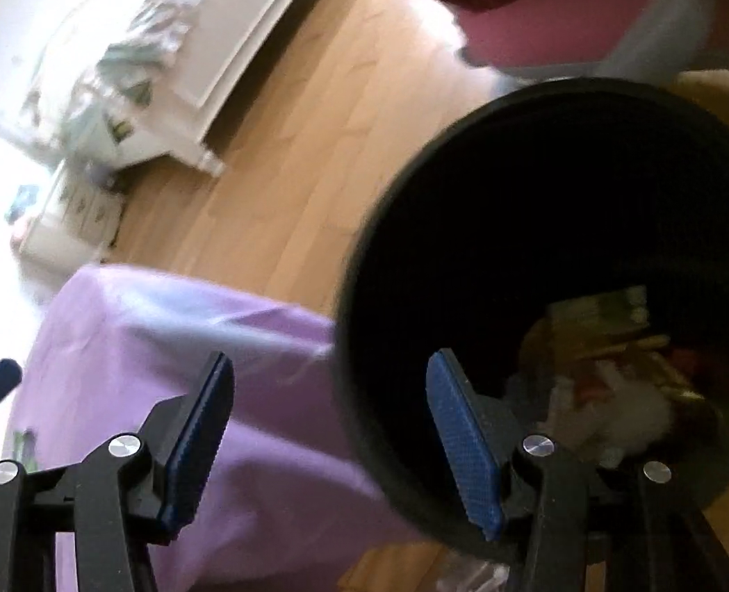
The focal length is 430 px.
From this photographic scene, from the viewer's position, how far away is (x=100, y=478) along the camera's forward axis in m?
0.06

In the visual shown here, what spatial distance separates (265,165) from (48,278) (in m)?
2.09

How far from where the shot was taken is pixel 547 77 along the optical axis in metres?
0.37

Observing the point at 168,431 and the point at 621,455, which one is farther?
the point at 621,455

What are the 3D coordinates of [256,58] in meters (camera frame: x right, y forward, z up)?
(-0.592, 2.095, 1.329)

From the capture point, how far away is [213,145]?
191.7 cm

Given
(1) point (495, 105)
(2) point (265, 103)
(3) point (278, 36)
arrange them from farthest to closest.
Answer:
(3) point (278, 36), (2) point (265, 103), (1) point (495, 105)

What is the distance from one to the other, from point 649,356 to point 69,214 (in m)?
3.04

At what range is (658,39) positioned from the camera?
8.20 inches

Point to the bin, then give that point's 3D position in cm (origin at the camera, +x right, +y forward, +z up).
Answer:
(461, 130), at (7.1, 28.6, 11.7)

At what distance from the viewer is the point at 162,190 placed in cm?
220.0

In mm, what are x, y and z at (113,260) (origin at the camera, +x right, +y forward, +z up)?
(-1614, 2435, 203)

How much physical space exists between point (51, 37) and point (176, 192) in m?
2.29

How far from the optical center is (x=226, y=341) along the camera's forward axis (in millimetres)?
362

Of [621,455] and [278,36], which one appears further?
[278,36]

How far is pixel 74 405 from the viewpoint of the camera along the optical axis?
28.7cm

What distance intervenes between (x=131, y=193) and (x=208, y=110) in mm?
1474

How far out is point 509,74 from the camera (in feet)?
1.36
